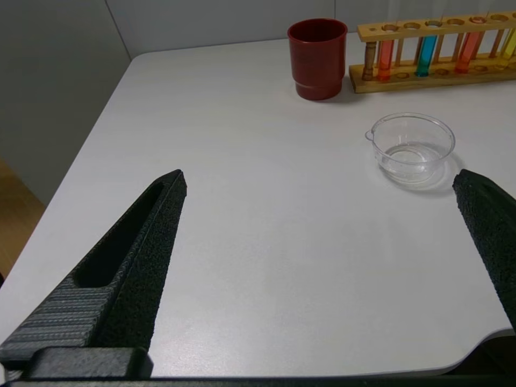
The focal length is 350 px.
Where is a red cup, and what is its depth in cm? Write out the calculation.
Position in the image: (317, 77)
Edges: (291, 59), (344, 59)
Size in pixels = 344 - 291 = 53 px
Actual size ≈ 7.3 cm
Distance = focal length · actual size / size in pixels = 350 · 7.3 / 53 = 48.2 cm
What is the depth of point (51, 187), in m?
0.970
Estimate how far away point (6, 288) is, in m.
0.330
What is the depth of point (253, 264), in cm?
32.5
